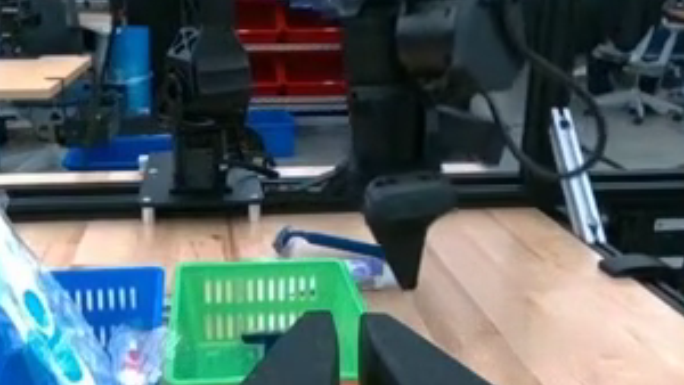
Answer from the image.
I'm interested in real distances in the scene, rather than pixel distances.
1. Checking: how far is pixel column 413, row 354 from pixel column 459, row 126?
0.466 m.
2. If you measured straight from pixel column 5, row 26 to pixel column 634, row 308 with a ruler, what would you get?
2.352 m.
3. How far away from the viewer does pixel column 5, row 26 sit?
2.398 m.
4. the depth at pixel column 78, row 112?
2.540 m.
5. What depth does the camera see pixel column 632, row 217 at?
0.821 m.
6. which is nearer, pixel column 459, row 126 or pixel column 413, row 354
Pixel column 413, row 354.
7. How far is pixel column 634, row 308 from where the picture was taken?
0.580 m.
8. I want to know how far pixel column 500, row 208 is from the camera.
0.809 m.
